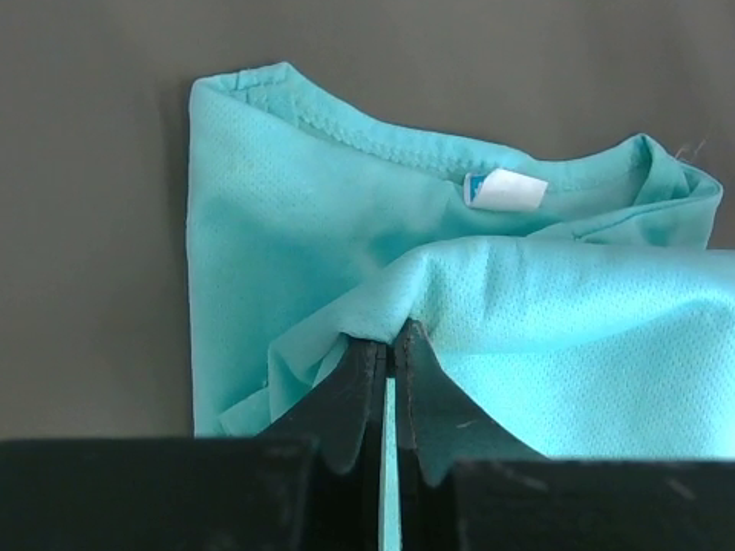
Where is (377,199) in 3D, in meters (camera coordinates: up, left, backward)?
(0.025, -0.003, -0.194)

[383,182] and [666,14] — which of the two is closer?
[383,182]

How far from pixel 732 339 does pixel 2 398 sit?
0.655ft

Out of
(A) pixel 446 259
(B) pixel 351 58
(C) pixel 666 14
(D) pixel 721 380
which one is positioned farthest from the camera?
(C) pixel 666 14

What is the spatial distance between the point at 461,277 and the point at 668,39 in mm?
196

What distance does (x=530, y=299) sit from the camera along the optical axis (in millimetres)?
155

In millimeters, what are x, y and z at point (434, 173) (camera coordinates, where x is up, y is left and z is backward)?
(36, -23, -207)

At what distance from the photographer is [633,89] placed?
255 mm

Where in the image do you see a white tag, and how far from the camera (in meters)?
(507, 190), 0.213 meters

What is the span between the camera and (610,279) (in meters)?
0.162

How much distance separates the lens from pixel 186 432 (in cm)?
17.7

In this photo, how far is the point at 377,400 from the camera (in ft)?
0.314

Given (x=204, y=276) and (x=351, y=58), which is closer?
(x=204, y=276)

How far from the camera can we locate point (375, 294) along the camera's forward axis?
13.8 centimetres

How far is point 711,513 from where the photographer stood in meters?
0.031

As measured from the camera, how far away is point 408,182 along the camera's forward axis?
19.9 cm

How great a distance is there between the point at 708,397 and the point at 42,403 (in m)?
0.186

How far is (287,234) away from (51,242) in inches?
2.50
